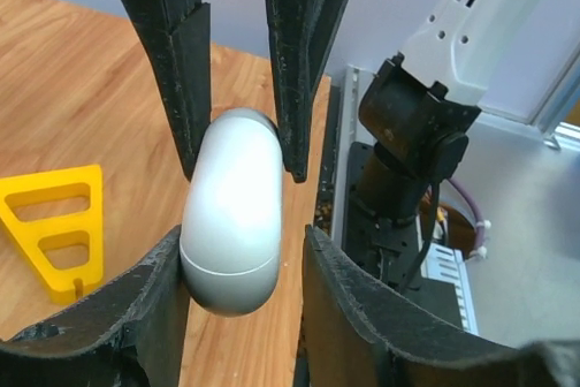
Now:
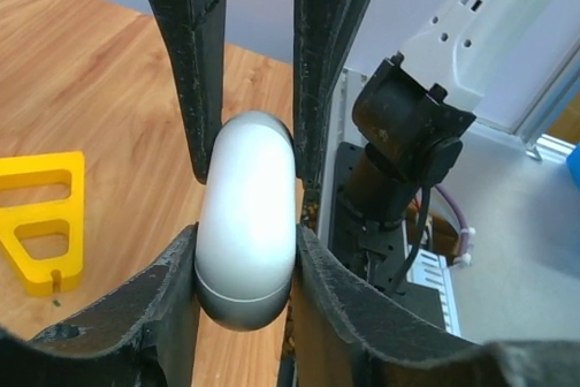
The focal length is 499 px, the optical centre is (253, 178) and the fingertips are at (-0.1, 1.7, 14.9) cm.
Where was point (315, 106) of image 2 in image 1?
[297, 98]
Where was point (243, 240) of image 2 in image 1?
[227, 228]
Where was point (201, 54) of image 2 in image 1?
[181, 57]
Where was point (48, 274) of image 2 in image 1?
[71, 283]
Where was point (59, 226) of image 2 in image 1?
[80, 237]
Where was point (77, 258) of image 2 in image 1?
[98, 267]
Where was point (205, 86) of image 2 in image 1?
[187, 89]
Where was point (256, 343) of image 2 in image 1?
[272, 342]
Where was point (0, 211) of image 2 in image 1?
[24, 225]
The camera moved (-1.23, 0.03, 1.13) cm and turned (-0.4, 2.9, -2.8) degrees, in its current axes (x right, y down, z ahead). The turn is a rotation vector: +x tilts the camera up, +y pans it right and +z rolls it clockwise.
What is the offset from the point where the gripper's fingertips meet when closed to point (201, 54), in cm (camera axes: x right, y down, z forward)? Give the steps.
Match in image 1: (181, 57)
Lens distortion: small
With the camera's turn undone = (181, 57) rotated by (0.4, -2.9, 2.8) degrees = (161, 48)
Parallax in x = 161 - 201 = -40 px
Pixels from centre = 161 - 253 = -92 px
Depth = (focal length × move right - pixels from centre × move ahead) / parallax = (499 × (-1.23) - (-92) × 1.13) / (-40) = (-613.77 - (-103.96)) / (-40) = -509.81 / (-40) = 12.7 cm
Right of the camera = (x - centre x) × depth / focal length = (201 - 253) × 12.7 / 499 = -1.3 cm
Down from the camera = (y - centre y) × depth / focal length = (54 - 178) × 12.7 / 499 = -3.2 cm
From the fingertips = (right, down, depth) - fingertips = (-1.3, -3.2, 12.7) - (-0.1, 1.7, 14.9) = (-1.2, -4.9, -2.2) cm
If I closed now, would that point be between the fingertips? no
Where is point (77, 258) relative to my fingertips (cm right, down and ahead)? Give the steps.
Match in image 1: (98, 267)
Lens distortion: small, but the point shifts too little to triangulate reliably
Estimated depth ≈ 33.7 cm
Right of the camera = (x - centre x) × depth / focal length = (77 - 253) × 33.7 / 499 = -11.9 cm
Down from the camera = (y - centre y) × depth / focal length = (258 - 178) × 33.7 / 499 = 5.4 cm
From the fingertips = (right, down, depth) - fingertips = (-11.9, 5.4, 33.7) - (-0.1, 1.7, 14.9) = (-11.8, 3.7, 18.8) cm
If I closed now, would that point be between the fingertips? no
